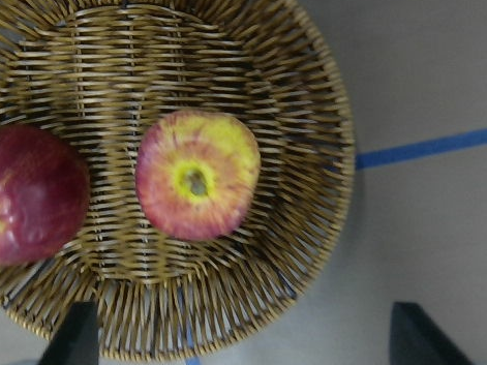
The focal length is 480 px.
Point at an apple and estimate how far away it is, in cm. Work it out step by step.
Pixel: (199, 157)
Opposite edges: (188, 240), (204, 112)
Apparent span = sqrt((204 - 188)^2 + (240 - 112)^2) = 129 px
Actual span ≈ 6.6 cm
Distance = focal length * actual span / apparent span = 480 * 6.6 / 129 = 24.6 cm
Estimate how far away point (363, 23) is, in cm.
28.3
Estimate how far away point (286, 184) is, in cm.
30.0
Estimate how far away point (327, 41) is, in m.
0.287
